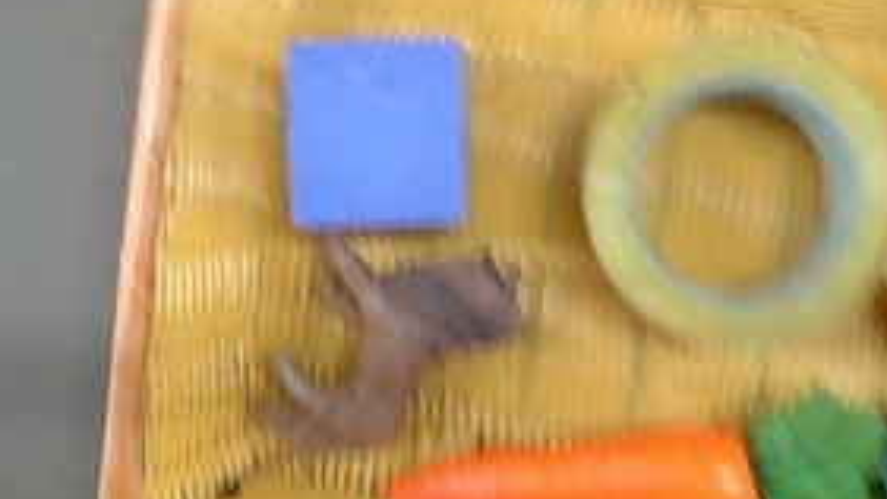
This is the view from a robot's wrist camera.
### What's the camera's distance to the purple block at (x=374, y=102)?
approximately 41.4cm

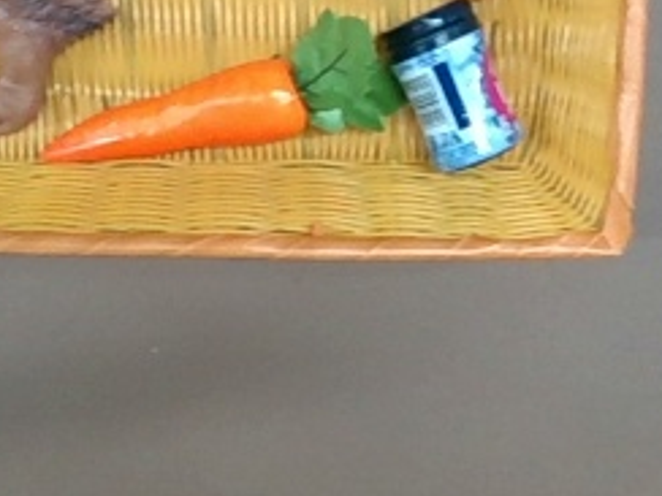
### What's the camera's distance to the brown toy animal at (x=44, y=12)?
approximately 52.6cm

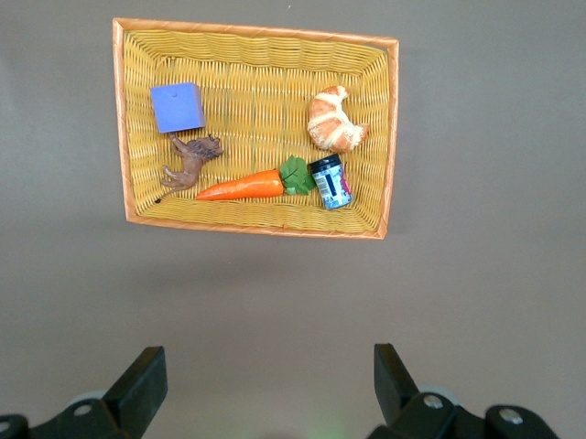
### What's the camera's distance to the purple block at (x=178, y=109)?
approximately 49.9cm

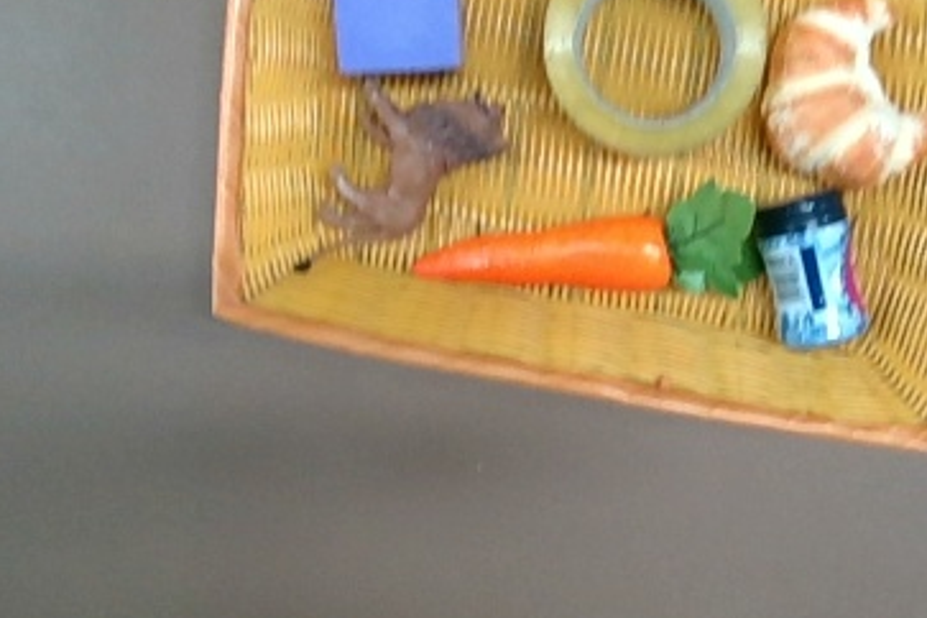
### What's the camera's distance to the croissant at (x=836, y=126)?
approximately 49.9cm

